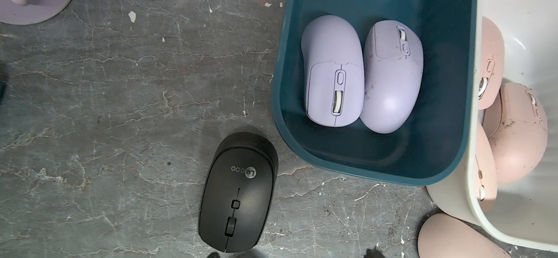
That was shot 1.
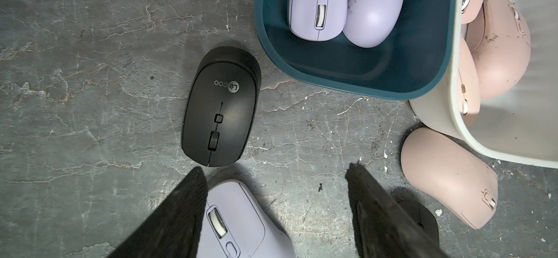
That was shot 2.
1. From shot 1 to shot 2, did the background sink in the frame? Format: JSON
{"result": "no"}
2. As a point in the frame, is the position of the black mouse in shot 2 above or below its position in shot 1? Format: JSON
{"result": "above"}
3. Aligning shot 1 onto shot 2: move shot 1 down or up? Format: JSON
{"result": "up"}
